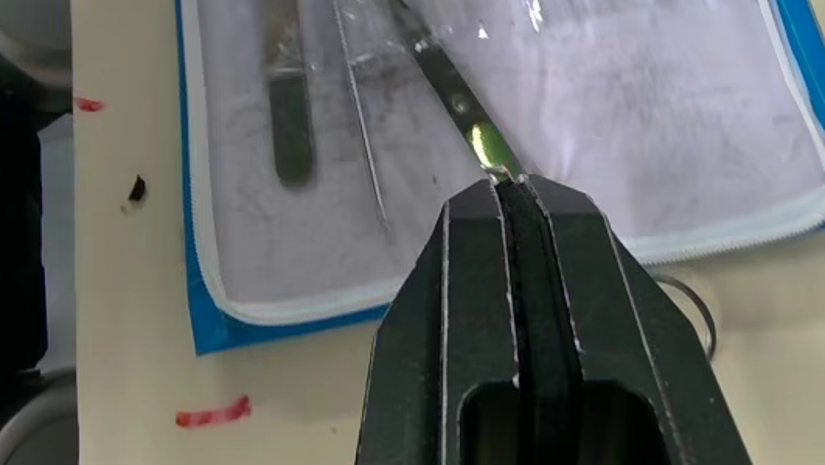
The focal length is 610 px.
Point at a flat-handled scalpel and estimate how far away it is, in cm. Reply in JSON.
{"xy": [281, 53], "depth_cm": 17.7}
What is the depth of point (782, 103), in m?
0.167
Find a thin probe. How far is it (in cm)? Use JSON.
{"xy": [350, 70], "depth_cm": 17.5}
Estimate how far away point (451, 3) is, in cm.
17.9
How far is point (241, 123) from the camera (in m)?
0.175
